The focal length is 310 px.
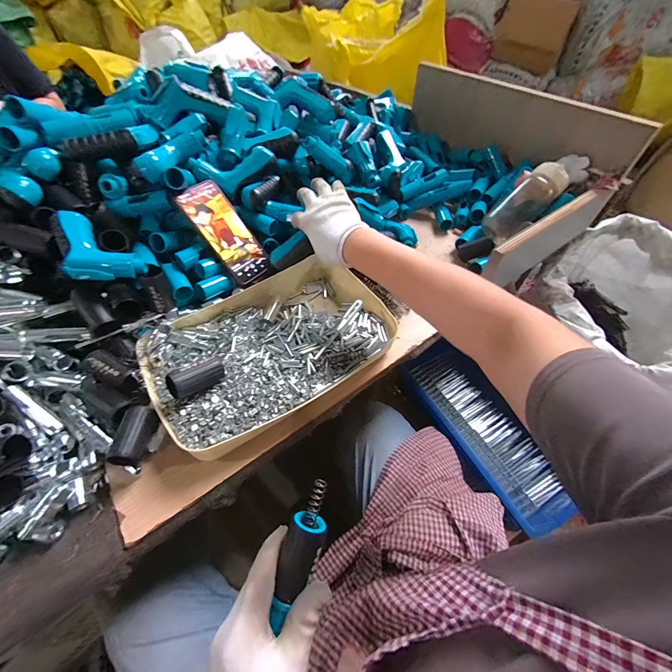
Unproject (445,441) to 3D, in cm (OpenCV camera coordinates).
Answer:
(20.6, 19.7, 57.2)

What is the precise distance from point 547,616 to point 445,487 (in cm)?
31.9

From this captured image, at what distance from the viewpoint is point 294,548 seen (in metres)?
0.262

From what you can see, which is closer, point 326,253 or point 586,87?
point 326,253

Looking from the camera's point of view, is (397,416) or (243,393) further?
(397,416)

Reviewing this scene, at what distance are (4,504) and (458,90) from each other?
1.072 metres

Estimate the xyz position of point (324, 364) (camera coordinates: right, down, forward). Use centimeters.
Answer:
(-1.6, 3.8, 41.8)

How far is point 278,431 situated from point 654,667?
0.342m

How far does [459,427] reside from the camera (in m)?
0.666

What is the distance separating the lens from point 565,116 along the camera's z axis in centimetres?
59.5

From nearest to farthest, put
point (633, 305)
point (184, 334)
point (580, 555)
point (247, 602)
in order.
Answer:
point (580, 555) < point (247, 602) < point (184, 334) < point (633, 305)

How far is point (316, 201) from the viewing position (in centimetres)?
44.0

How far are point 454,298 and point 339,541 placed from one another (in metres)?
0.400

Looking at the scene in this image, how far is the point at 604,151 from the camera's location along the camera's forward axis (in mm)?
585

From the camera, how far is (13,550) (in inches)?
12.64

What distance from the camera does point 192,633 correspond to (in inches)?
15.81

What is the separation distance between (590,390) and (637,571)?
10.7 centimetres

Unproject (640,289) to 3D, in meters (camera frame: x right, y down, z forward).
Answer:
(0.785, -0.120, 0.787)

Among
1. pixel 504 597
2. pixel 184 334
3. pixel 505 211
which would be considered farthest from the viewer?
pixel 505 211

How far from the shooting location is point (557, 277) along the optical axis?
658 millimetres

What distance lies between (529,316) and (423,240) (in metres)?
0.408

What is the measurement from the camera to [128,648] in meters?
0.386

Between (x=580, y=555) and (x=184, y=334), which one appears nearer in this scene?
(x=580, y=555)
